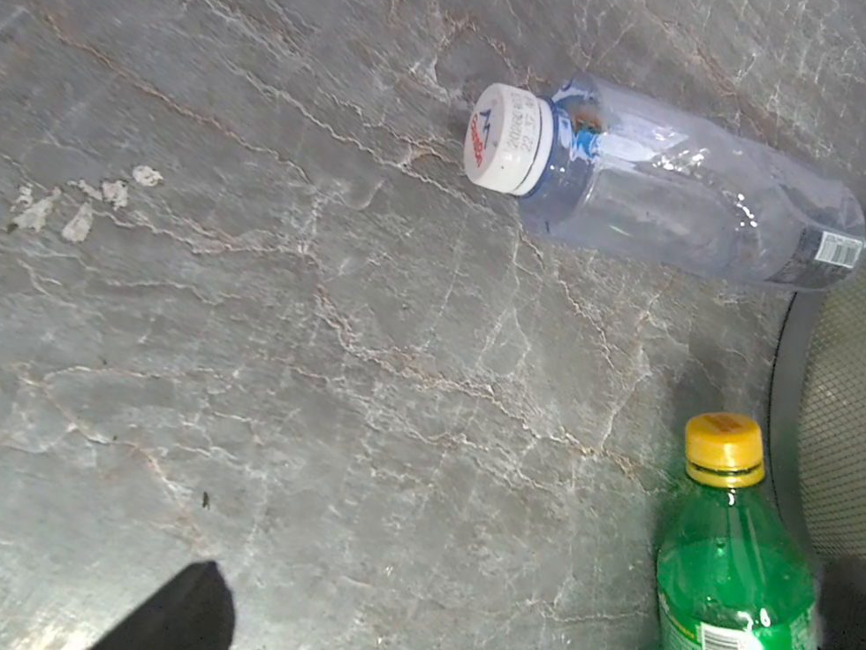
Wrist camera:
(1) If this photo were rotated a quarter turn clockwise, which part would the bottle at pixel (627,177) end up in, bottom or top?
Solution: bottom
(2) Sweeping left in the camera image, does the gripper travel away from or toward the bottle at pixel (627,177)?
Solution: away from
